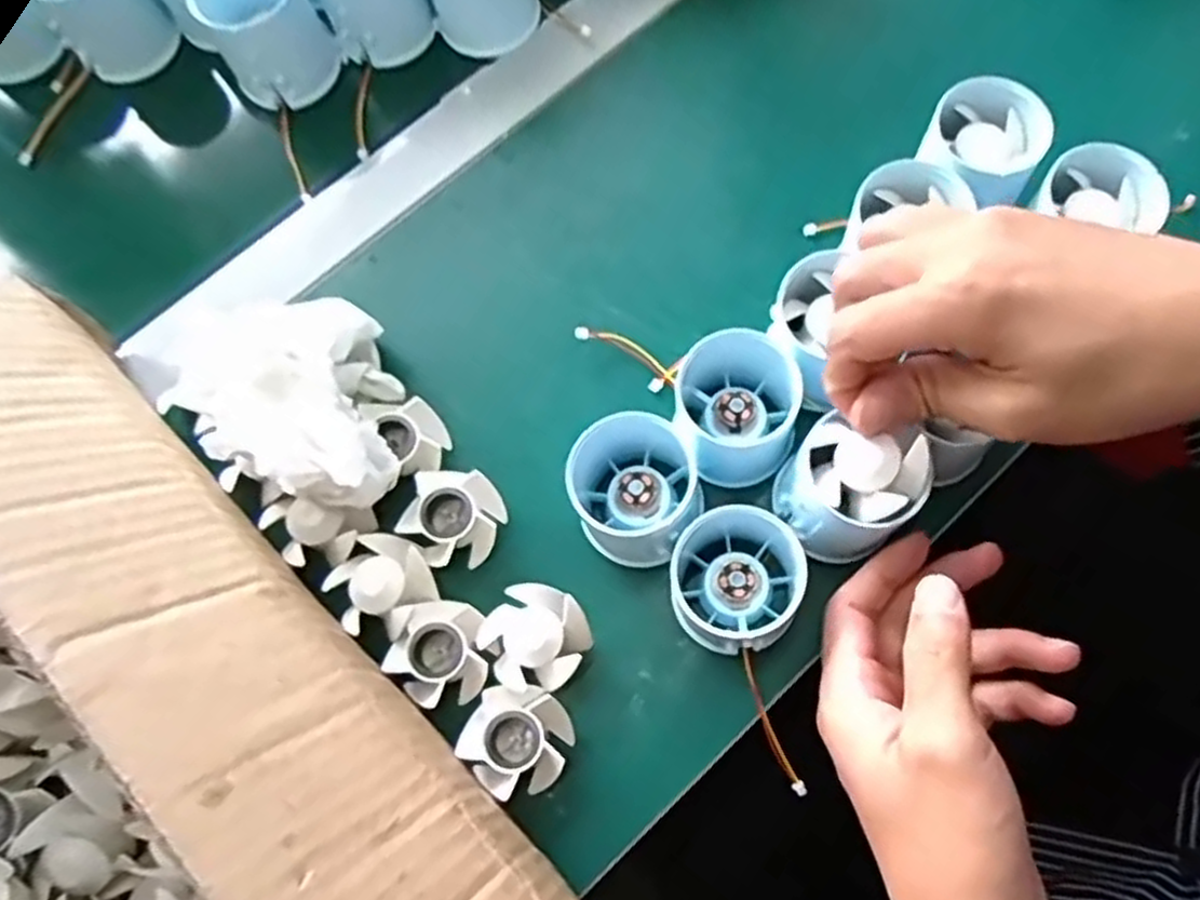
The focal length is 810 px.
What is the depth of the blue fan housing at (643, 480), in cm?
34.5
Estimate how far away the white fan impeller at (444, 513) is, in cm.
36.0
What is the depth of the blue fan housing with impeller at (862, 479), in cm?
33.1
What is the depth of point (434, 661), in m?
0.33
